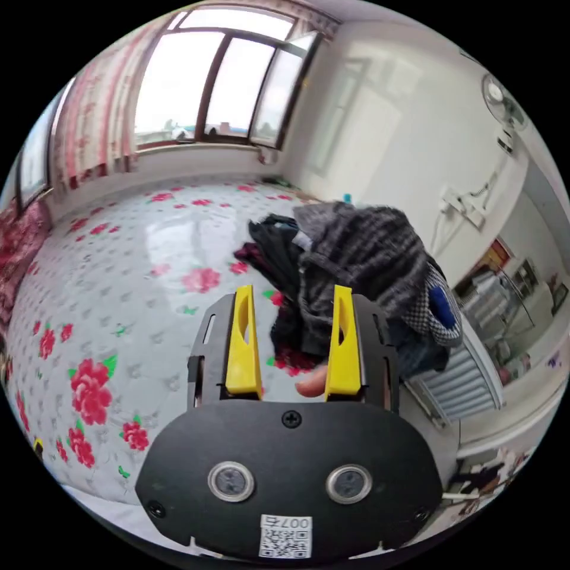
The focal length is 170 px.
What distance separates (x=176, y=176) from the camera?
1123 millimetres

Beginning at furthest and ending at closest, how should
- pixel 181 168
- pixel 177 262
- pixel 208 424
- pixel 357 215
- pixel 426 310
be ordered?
pixel 181 168 > pixel 177 262 > pixel 357 215 > pixel 426 310 > pixel 208 424

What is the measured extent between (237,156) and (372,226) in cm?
171.0

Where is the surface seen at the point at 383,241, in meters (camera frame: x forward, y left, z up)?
(0.306, -0.205, 0.103)

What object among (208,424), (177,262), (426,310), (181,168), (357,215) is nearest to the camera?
(208,424)

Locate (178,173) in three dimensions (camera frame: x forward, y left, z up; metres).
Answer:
(1.115, 0.997, 1.087)

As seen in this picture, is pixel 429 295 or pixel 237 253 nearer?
pixel 429 295

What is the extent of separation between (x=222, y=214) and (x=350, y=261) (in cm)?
85.4

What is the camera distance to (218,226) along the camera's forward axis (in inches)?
31.22

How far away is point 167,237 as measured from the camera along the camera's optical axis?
0.647 metres

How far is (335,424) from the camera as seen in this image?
0.042 m

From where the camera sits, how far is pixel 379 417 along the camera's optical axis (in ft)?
0.138

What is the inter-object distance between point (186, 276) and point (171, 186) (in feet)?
4.044

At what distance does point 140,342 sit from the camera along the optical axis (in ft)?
1.113

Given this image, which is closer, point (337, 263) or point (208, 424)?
point (208, 424)

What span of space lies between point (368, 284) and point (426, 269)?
13.9 centimetres

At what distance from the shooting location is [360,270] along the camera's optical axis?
31.1cm

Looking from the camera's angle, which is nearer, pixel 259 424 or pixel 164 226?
pixel 259 424

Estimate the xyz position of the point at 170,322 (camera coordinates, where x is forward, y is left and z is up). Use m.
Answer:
(0.409, 0.334, -0.089)

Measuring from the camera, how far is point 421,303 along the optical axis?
0.877 ft

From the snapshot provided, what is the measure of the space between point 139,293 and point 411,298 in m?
0.752

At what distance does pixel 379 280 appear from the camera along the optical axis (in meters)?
0.300

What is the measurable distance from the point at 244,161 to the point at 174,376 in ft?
6.207
